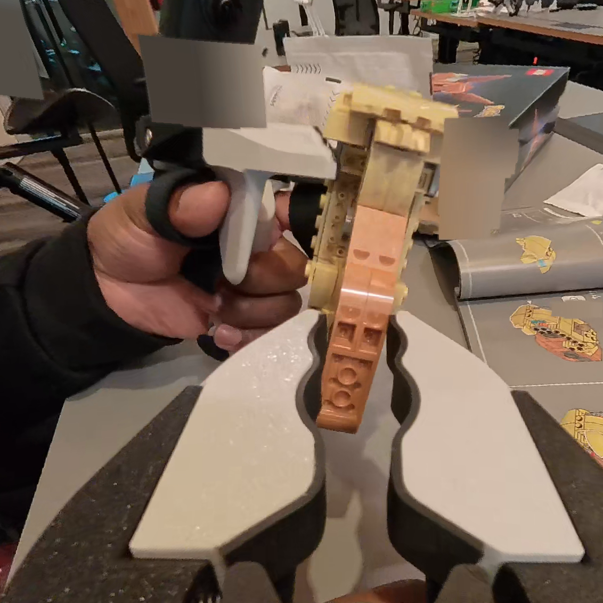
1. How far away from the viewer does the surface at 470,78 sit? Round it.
0.55 m from the camera.
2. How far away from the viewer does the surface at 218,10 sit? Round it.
0.24 m from the camera.
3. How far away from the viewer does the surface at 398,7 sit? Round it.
4.07 m from the camera.
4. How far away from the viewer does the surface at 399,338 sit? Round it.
0.11 m from the camera.
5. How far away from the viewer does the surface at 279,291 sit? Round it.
0.23 m from the camera.
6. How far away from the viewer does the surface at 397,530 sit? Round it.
0.07 m from the camera.
